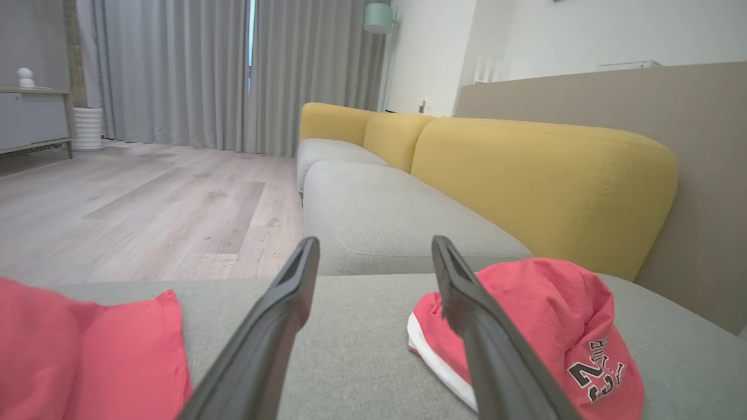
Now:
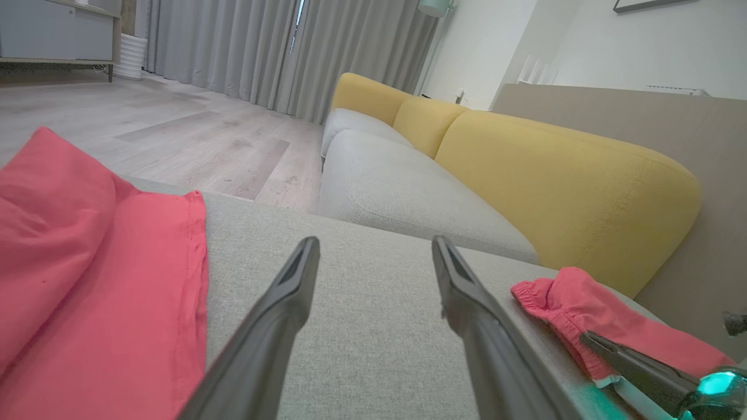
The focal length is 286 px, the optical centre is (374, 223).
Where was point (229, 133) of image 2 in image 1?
[201, 186]
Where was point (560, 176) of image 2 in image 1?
[537, 172]
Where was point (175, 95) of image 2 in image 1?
[140, 158]
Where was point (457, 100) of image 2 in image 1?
[420, 109]
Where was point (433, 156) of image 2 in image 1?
[409, 170]
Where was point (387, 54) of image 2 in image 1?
[344, 77]
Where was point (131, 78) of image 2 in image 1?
[92, 150]
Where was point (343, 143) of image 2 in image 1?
[317, 178]
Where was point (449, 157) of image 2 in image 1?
[424, 169]
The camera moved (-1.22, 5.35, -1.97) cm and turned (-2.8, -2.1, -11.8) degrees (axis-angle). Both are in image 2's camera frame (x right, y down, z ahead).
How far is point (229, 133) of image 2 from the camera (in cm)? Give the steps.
In image 1: (201, 186)
Lens distortion: small
Corrected for the turn = (201, 186) rotated by (2.8, 2.1, 11.8) degrees = (226, 139)
Parallax in y = 139 - 133 = 6 px, too small to triangulate
Estimated depth ≈ 194.0 cm
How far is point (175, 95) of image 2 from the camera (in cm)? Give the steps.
In image 1: (140, 158)
Lens distortion: too large to triangulate
Estimated depth ≈ 243.0 cm
